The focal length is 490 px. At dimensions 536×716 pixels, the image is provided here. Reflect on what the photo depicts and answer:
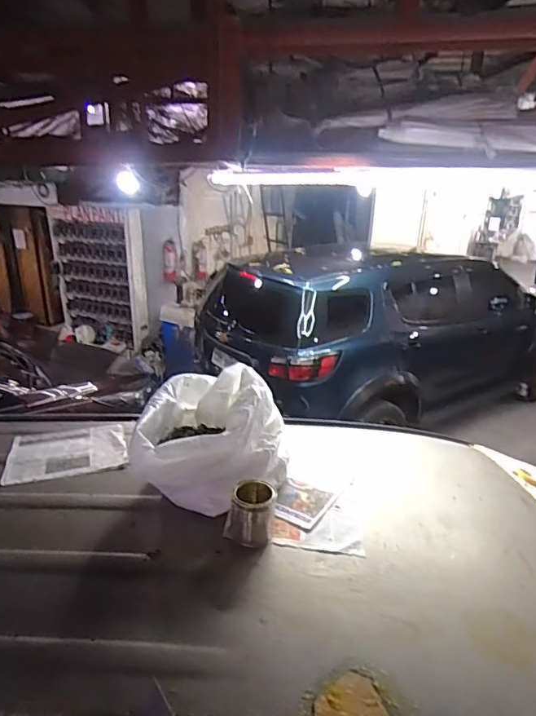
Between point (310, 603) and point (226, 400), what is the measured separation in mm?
588

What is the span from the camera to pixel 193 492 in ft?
3.81

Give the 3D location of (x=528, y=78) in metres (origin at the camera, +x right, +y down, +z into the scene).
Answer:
(1.039, -1.111, 2.064)

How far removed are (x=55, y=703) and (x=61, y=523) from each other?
0.52 metres

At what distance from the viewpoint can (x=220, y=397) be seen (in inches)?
54.38

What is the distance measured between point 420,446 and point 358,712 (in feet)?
3.35

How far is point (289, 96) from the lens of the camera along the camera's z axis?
6.126ft

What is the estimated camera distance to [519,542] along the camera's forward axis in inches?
48.34

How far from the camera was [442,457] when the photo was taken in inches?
63.88

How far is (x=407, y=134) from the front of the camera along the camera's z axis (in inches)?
64.09

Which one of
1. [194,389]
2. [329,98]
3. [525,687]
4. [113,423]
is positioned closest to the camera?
[525,687]

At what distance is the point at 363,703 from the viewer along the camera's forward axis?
0.78 meters

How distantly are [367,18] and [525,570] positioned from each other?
1766 millimetres

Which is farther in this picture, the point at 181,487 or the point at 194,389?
the point at 194,389

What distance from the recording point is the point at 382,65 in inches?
70.56

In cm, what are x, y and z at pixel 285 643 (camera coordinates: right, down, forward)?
(3.2, 52.9, 89.1)

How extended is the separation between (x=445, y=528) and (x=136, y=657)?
771 mm

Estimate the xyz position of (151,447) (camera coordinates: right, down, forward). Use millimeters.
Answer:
(-271, 209, 1122)

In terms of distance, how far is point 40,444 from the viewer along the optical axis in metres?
1.50

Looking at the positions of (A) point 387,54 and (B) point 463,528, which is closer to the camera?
(B) point 463,528

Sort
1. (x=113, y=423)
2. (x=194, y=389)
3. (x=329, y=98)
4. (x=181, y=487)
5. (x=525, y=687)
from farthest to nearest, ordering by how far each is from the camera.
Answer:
1. (x=329, y=98)
2. (x=113, y=423)
3. (x=194, y=389)
4. (x=181, y=487)
5. (x=525, y=687)

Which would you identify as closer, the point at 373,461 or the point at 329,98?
the point at 373,461

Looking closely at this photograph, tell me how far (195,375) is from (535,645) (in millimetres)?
1011
